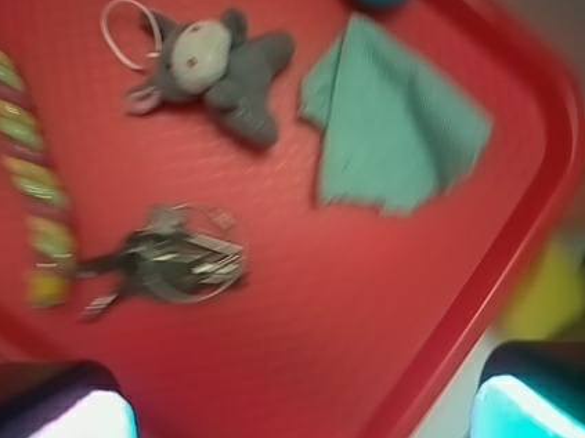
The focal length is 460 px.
The spot at (303, 294) sits 251 mm from the camera.
Comparing the spot at (462, 177) and the spot at (31, 195), the smaller distance from the camera belongs to the spot at (31, 195).
The distance separating the spot at (318, 46) and the spot at (534, 289) is roughly 182 mm.
The distance between the lens and the spot at (534, 289) is 253 mm.
The spot at (306, 90) is at a depth of 247 mm.
